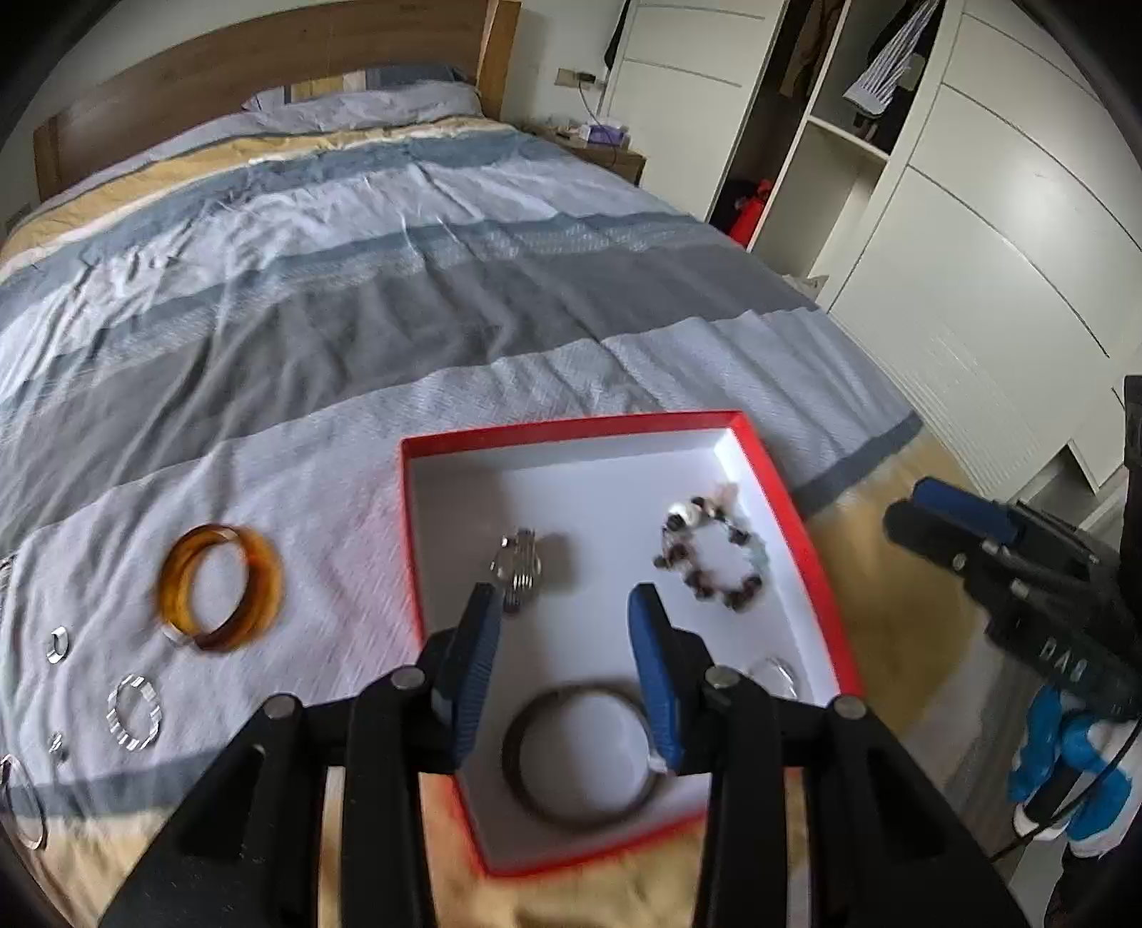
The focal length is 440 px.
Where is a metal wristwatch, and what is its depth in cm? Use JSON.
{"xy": [518, 569], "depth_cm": 21.5}
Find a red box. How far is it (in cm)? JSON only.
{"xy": [571, 426], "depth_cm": 23.3}
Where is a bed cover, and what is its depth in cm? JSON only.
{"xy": [356, 321], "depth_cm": 30.5}
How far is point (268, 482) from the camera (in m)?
0.215
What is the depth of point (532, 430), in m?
0.227
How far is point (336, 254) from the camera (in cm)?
36.9
